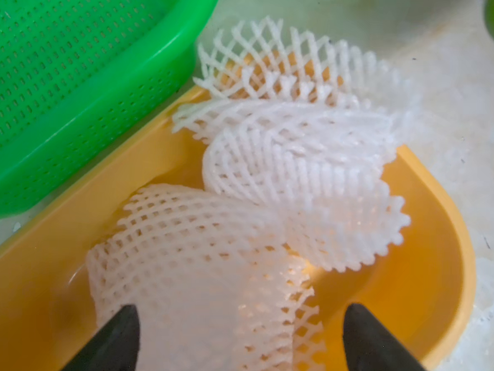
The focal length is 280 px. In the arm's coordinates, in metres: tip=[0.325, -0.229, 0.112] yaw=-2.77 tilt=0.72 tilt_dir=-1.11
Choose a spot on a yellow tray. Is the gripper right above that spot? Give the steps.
Yellow tray: pixel (20, 320)
Spot straight below the gripper: (246, 301)
Gap right in the image ≈ -0.137 m
Gap up in the image ≈ -0.019 m
Image right, in the arm's axes = (cos(yaw), sin(yaw)) = (cos(-2.77), sin(-2.77)) = (-0.932, -0.363)
Image up, in the arm's axes = (-sin(yaw), cos(yaw)) = (0.363, -0.932)
Move = gap right × image right + gap up × image up = -0.137 × (-0.932, -0.363) + (-0.019) × (0.363, -0.932) = (0.121, 0.067) m
Target = tip + move = (0.325, -0.229) + (0.121, 0.067) = (0.446, -0.162) m
Distance to move = √(0.121² + 0.067²) = 0.138 m
Lined up (within 0.02 m)? 0.138 ≥ 0.02, so no
